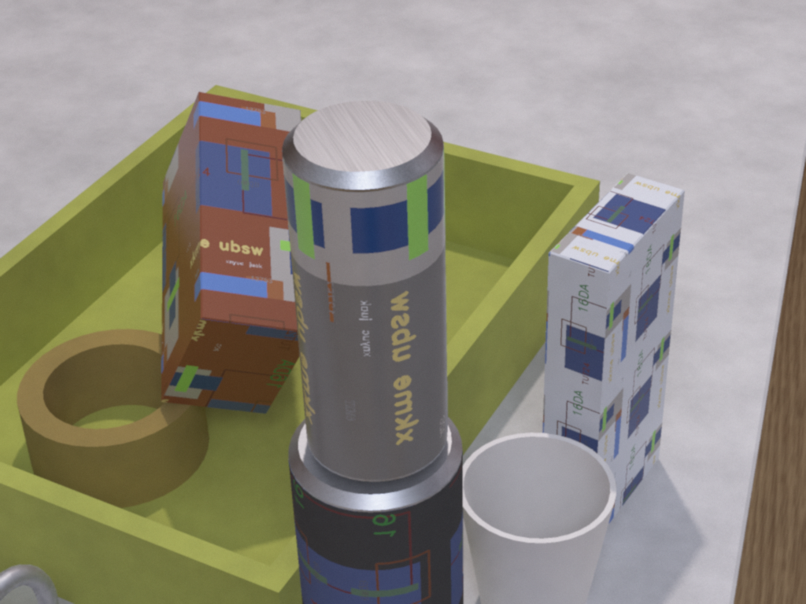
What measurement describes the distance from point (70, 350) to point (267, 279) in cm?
15.8

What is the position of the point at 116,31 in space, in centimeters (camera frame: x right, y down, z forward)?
(-25.2, -23.7, 136.9)

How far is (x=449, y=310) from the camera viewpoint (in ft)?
3.378

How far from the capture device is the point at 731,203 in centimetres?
112.7

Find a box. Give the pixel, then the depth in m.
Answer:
(614, 327), 0.777 m

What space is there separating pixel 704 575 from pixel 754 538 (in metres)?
1.019

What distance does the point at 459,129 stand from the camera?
1220 mm

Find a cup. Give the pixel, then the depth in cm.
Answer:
[536,506], 83.0 cm

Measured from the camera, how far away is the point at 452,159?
1050 millimetres

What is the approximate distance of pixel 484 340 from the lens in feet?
2.956

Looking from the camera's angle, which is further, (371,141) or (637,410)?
(637,410)

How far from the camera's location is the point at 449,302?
1037 mm

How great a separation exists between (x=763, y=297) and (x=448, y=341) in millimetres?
215

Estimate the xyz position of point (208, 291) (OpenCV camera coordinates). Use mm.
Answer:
(-103, -6, 824)

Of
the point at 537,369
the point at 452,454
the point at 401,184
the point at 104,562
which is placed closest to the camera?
the point at 401,184

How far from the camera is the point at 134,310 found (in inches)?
40.91

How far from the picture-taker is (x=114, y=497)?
884mm

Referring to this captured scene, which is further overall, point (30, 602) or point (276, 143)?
point (276, 143)

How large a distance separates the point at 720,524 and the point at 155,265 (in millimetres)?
433
